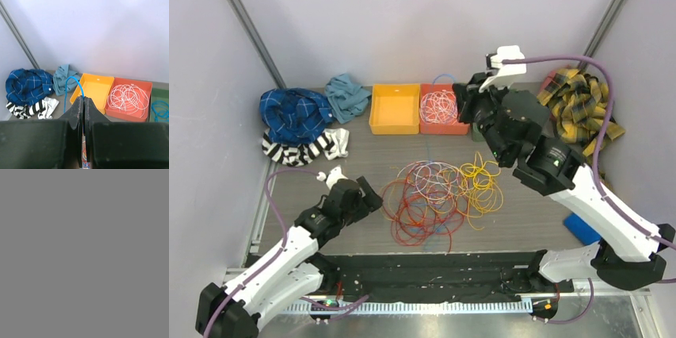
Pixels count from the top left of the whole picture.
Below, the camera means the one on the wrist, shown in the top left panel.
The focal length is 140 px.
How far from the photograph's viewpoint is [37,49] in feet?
2.873

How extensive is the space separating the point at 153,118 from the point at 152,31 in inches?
14.49

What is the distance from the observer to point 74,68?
2.900 ft

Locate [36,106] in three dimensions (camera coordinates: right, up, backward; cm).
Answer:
(-25.4, -11.4, -72.8)

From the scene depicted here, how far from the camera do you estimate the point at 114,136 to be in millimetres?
32

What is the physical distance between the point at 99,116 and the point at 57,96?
2.407 feet

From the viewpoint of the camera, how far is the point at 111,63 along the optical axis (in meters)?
0.745

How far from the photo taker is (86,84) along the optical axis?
818 millimetres

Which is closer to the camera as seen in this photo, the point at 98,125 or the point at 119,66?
the point at 98,125

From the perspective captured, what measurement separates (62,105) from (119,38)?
449 millimetres

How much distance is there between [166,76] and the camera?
2.235ft

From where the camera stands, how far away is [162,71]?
0.667 m

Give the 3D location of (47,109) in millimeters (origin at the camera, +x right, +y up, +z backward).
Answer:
(-195, -131, -720)

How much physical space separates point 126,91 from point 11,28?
0.726 metres

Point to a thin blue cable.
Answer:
(66, 95)

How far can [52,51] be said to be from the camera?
0.841 metres

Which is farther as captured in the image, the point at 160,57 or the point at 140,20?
the point at 160,57

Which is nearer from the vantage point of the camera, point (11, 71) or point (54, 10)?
point (54, 10)

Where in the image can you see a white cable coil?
(129, 96)

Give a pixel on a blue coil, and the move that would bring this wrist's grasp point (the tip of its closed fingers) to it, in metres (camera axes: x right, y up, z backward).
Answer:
(166, 111), offset (0.369, -0.102, -0.461)
